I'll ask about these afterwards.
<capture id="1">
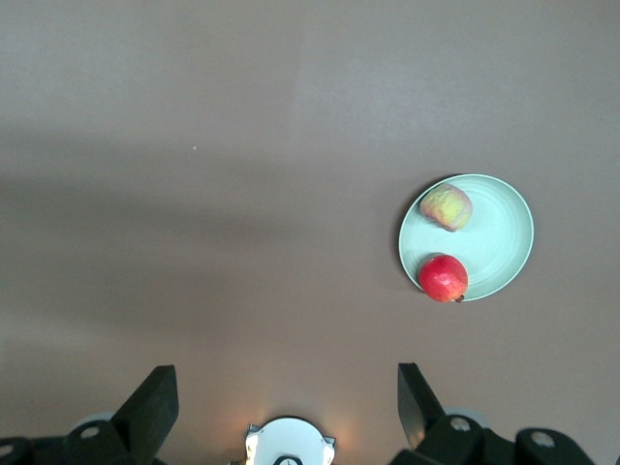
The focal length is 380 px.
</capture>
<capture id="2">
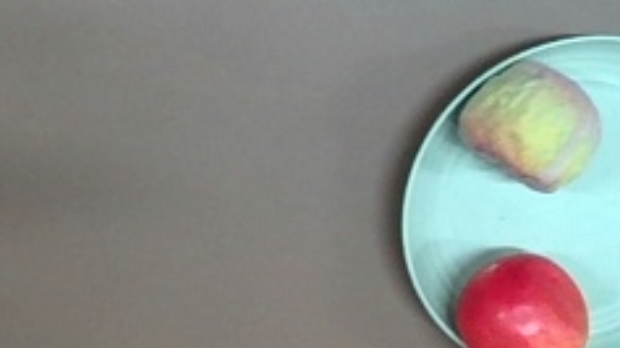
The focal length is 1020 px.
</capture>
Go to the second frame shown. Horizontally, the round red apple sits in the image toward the right.
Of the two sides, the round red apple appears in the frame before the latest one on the right.
